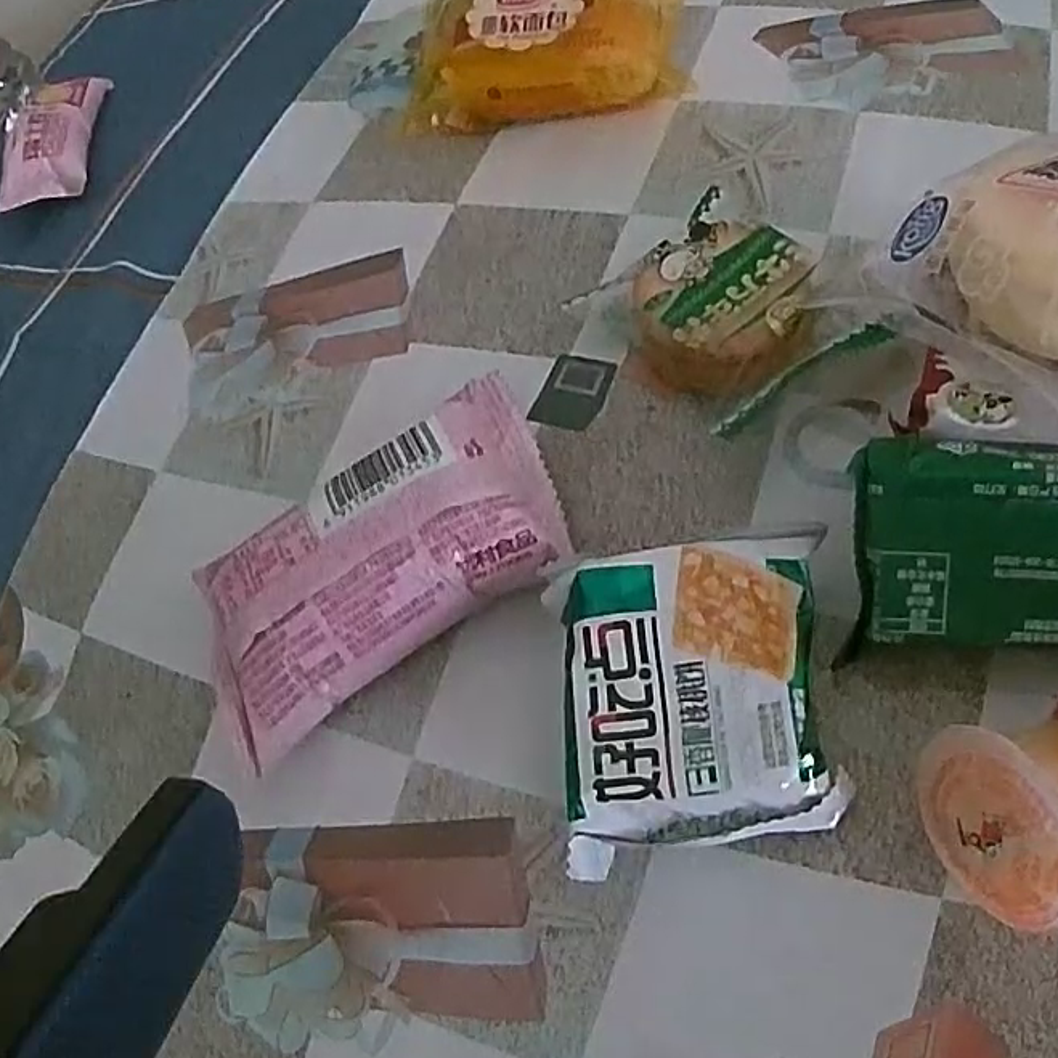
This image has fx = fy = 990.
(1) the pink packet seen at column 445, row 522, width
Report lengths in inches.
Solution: The width across the pink packet seen at column 445, row 522 works out to 1.9 in.
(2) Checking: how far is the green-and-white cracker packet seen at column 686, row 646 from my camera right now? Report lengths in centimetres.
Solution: The z-distance from the camera to the green-and-white cracker packet seen at column 686, row 646 is 21.1 cm.
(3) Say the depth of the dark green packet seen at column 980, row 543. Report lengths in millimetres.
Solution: The dark green packet seen at column 980, row 543 lies at roughly 202 mm from the camera.
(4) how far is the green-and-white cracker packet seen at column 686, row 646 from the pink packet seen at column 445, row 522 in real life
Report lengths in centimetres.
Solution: The distance from the pink packet seen at column 445, row 522 to the green-and-white cracker packet seen at column 686, row 646 is 6.6 cm.
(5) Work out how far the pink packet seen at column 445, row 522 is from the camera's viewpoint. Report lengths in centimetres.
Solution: The distance between the lens and the pink packet seen at column 445, row 522 is 23.2 cm.
